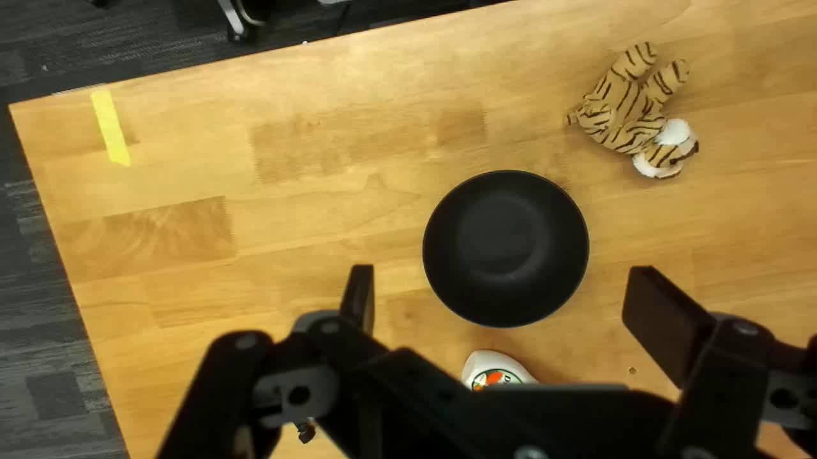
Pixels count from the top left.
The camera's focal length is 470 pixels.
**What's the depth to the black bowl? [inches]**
It's 21.6 inches away.

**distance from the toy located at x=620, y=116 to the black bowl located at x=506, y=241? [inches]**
Best guess: 7.0 inches.

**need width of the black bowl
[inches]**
That'd be about 6.8 inches.

